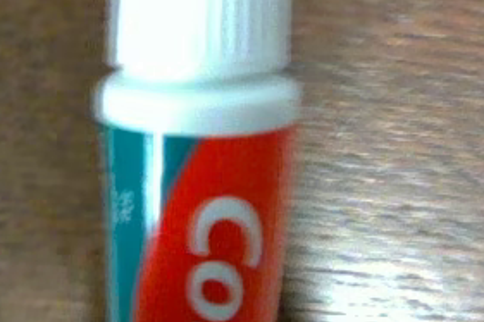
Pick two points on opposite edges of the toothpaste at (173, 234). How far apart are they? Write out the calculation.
True size ≈ 2.0 cm
Opposite edges: (109, 234), (285, 234)
Apparent size = 285 − 109 = 176 px
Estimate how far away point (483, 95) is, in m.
0.07
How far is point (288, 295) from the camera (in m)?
0.09
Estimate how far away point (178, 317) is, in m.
0.06
